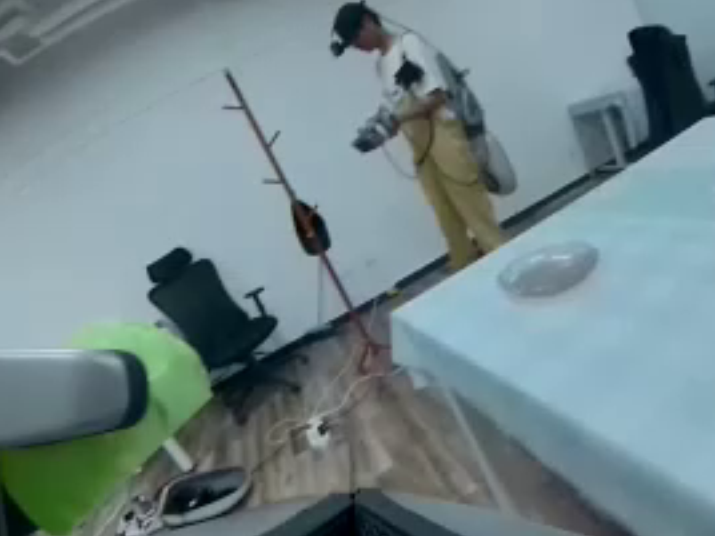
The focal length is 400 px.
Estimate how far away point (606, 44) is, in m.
3.554
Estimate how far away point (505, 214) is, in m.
3.575
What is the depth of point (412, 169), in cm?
331.2
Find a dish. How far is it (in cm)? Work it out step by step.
Location: (550, 270)
Edge pixels: (503, 286), (600, 254)
Apparent size = √((600 − 503)² + (286 − 254)²) = 102 px
Real size ≈ 17.2 cm
Depth = focal length × real size / apparent size = 400 × 17.2 / 102 = 67.5 cm
